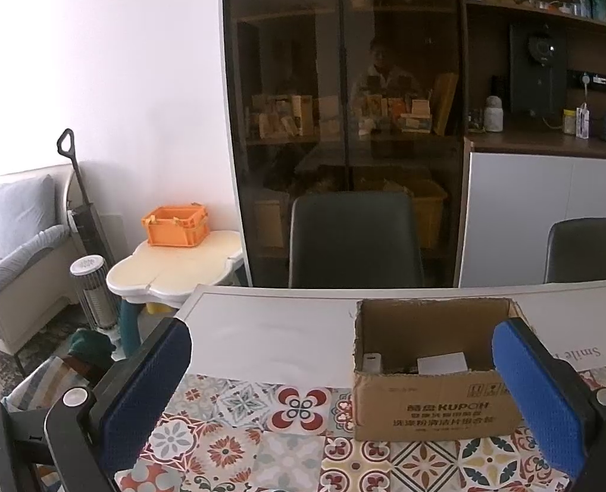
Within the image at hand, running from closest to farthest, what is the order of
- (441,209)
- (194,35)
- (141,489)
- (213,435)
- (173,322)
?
1. (173,322)
2. (141,489)
3. (213,435)
4. (441,209)
5. (194,35)

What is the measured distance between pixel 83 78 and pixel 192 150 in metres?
0.86

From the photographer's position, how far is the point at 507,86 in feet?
4.04

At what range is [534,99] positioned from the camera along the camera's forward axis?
3.909 feet

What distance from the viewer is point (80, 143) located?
71.72 inches

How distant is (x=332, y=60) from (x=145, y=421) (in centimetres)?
126.6

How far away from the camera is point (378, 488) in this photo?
1.250 feet

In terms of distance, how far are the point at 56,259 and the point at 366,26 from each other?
1.94 meters

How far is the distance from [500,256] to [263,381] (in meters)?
0.97

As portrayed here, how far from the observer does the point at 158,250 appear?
1.65m

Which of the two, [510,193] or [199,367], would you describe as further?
[510,193]

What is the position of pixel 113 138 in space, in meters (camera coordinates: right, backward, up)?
(-1.059, -1.768, 0.566)

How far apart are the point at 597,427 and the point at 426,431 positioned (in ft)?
1.42

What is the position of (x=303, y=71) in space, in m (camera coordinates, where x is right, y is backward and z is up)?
(-0.009, -1.179, 0.608)

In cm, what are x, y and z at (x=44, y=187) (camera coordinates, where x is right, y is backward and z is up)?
(-156.6, -178.1, 31.0)

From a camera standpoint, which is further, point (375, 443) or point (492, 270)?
point (492, 270)

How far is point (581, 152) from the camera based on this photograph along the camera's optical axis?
94.2 centimetres

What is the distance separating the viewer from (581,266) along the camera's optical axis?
70.0 cm

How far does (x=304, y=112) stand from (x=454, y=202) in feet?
2.10

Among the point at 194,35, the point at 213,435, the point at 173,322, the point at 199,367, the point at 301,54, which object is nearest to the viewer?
the point at 173,322

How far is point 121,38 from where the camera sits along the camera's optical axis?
1532 millimetres

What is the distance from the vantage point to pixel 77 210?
5.570ft

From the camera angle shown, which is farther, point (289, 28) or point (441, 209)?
point (441, 209)
